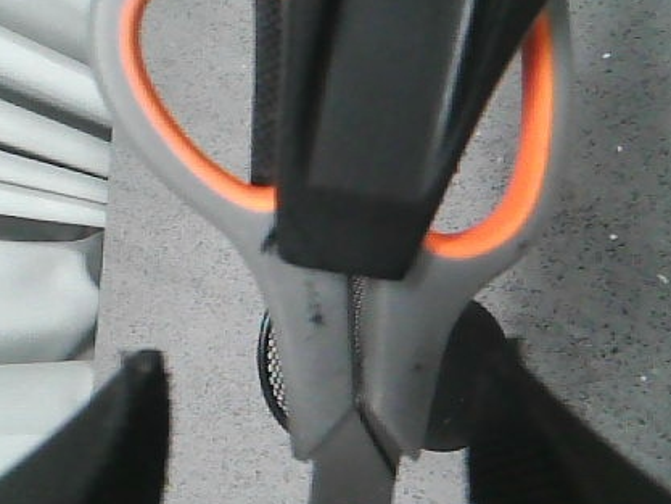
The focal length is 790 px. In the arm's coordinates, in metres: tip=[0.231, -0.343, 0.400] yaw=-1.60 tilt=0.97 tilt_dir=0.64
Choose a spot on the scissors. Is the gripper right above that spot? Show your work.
Scissors: at (359, 342)
Spot straight below the gripper: (356, 412)
Offset right in the image ≈ 0.003 m
Offset up in the image ≈ 0.010 m
Image right, in the arm's axes = (cos(yaw), sin(yaw)) = (cos(-1.60), sin(-1.60)) = (-0.029, -1.000)
Image up, in the arm's axes = (-sin(yaw), cos(yaw)) = (1.000, -0.029)
Move = offset right × image right + offset up × image up = 0.003 × (-0.029, -1.000) + 0.010 × (1.000, -0.029) = (0.010, -0.003) m
Goal = tip + move = (0.231, -0.343) + (0.010, -0.003) = (0.241, -0.346) m
Length of the move = √(0.010² + (-0.003)²) = 0.010 m
Lined up (within 0.02 m)? 0.010 < 0.02, so yes
